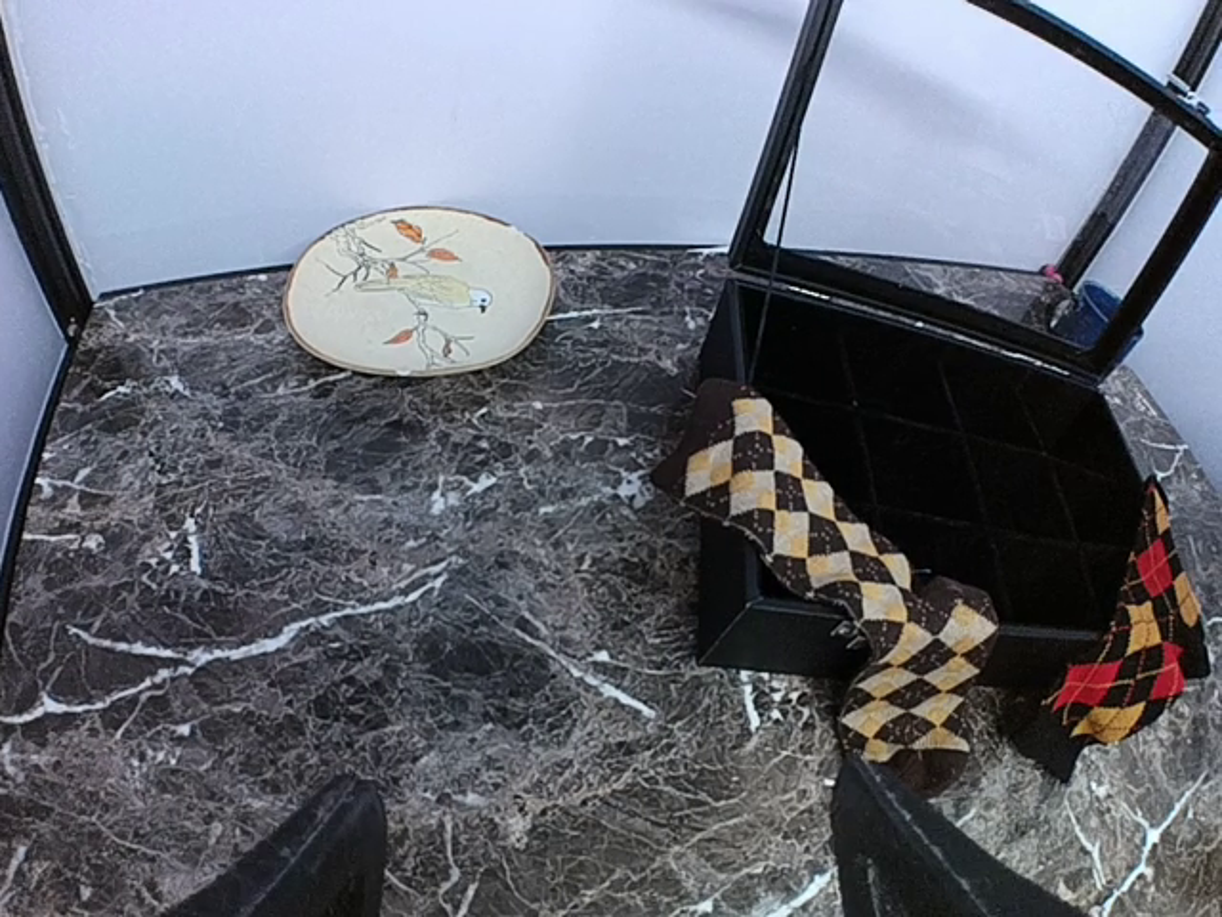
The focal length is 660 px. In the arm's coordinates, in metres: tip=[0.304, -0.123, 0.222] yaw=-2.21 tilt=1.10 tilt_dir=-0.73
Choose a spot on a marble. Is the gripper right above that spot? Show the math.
Marble: at (298, 572)
Where the gripper would land: (522, 869)
Gap right in the picture: about -0.130 m
Gap up in the picture: about 0.144 m
Picture right, in the arm's axes = (cos(yaw), sin(yaw)) = (cos(-2.21), sin(-2.21)) = (-0.597, -0.803)
Picture up, in the arm's axes = (-sin(yaw), cos(yaw)) = (0.803, -0.597)
Move = gap right * picture right + gap up * picture up = -0.130 * (-0.597, -0.803) + 0.144 * (0.803, -0.597) = (0.193, 0.018) m
Target = tip + move = (0.304, -0.123) + (0.193, 0.018) = (0.497, -0.105) m
Distance to move = sqrt(0.193^2 + 0.018^2) = 0.194 m
Lined up (within 0.02 m)? 0.194 >= 0.02, so no
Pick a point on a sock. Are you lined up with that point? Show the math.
Sock: at (739, 469)
Where the gripper would land: (522, 869)
Gap right in the picture: about 0.093 m
Gap up in the picture: about 0.180 m
Picture right, in the arm's axes = (cos(yaw), sin(yaw)) = (cos(-2.21), sin(-2.21)) = (-0.597, -0.803)
Picture up, in the arm's axes = (-sin(yaw), cos(yaw)) = (0.803, -0.597)
Move = gap right * picture right + gap up * picture up = 0.093 * (-0.597, -0.803) + 0.180 * (0.803, -0.597) = (0.089, -0.182) m
Target = tip + move = (0.304, -0.123) + (0.089, -0.182) = (0.393, -0.305) m
Distance to move = sqrt(0.089^2 + (-0.182)^2) = 0.203 m
Lined up (within 0.02 m)? 0.203 >= 0.02, so no
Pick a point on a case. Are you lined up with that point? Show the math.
Case: at (892, 306)
Where the gripper would land: (522, 869)
Gap right in the picture: about 0.236 m
Gap up in the picture: about 0.339 m
Picture right, in the arm's axes = (cos(yaw), sin(yaw)) = (cos(-2.21), sin(-2.21)) = (-0.597, -0.803)
Picture up, in the arm's axes = (-sin(yaw), cos(yaw)) = (0.803, -0.597)
Move = gap right * picture right + gap up * picture up = 0.236 * (-0.597, -0.803) + 0.339 * (0.803, -0.597) = (0.131, -0.392) m
Target = tip + move = (0.304, -0.123) + (0.131, -0.392) = (0.435, -0.515) m
Distance to move = sqrt(0.131^2 + (-0.392)^2) = 0.413 m
Lined up (within 0.02 m)? 0.413 >= 0.02, so no
